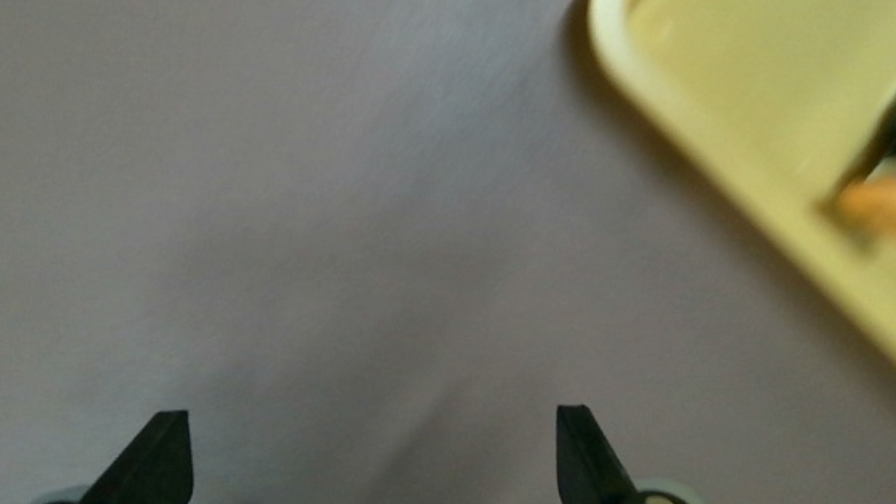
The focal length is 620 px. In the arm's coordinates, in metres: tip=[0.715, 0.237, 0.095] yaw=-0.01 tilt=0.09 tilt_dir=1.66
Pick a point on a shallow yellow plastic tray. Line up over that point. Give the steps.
Shallow yellow plastic tray: at (758, 5)
Going straight down, the gripper lands at: (389, 328)
Offset right in the image: about 0.158 m
Offset up in the image: about 0.135 m
Image right, in the arm's axes = (cos(yaw), sin(yaw)) = (cos(-0.01), sin(-0.01)) = (1.000, -0.010)
Image up, in the arm's axes = (-sin(yaw), cos(yaw)) = (0.010, 1.000)
Move = offset right * image right + offset up * image up = 0.158 * (1.000, -0.010) + 0.135 * (0.010, 1.000) = (0.159, 0.133) m
New position = tip + move = (0.715, 0.237) + (0.159, 0.133) = (0.874, 0.370) m
Length of the move = sqrt(0.159^2 + 0.133^2) = 0.207 m
Already lined up (within 0.02 m)? 0.207 >= 0.02, so no
